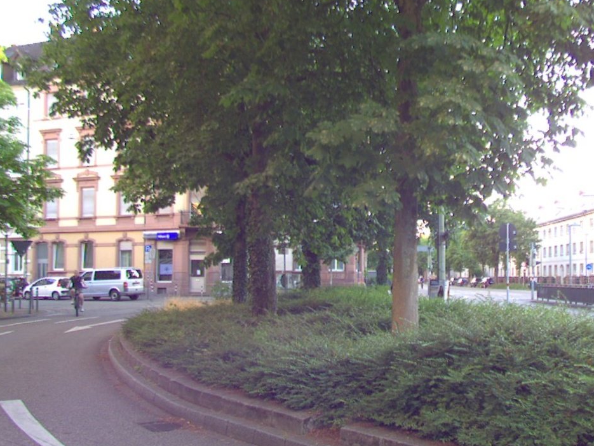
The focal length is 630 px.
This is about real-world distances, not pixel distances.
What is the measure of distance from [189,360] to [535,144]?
17.6 feet

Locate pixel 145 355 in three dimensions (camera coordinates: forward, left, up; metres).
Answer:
(10.57, 2.44, -2.11)

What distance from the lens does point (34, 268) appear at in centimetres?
4912

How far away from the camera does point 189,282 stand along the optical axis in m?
43.4

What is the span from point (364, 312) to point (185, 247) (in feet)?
105

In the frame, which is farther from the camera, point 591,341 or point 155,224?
point 155,224

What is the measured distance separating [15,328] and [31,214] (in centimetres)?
765

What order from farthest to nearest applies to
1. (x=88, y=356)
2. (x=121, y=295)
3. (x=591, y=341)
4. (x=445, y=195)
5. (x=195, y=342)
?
(x=121, y=295)
(x=88, y=356)
(x=195, y=342)
(x=445, y=195)
(x=591, y=341)

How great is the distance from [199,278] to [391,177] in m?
44.1

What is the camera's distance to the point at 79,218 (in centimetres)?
4748

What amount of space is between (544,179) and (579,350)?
4.12 m

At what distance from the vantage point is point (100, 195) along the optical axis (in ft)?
154

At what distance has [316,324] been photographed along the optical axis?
1180 centimetres

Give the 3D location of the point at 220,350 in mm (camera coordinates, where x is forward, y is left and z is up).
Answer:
(8883, 1040, -1723)

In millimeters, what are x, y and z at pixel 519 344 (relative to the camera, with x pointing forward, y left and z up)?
(5101, -1868, -988)

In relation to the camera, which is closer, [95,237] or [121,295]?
[121,295]

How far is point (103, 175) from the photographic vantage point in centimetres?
4683

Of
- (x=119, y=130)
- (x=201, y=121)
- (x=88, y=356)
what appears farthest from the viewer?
(x=119, y=130)

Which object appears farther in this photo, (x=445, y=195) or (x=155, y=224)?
(x=155, y=224)

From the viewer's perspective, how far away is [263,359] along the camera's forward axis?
7.68 meters

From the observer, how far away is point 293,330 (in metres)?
10.6

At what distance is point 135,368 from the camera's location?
9962 millimetres

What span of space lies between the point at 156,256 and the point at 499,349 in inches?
1615
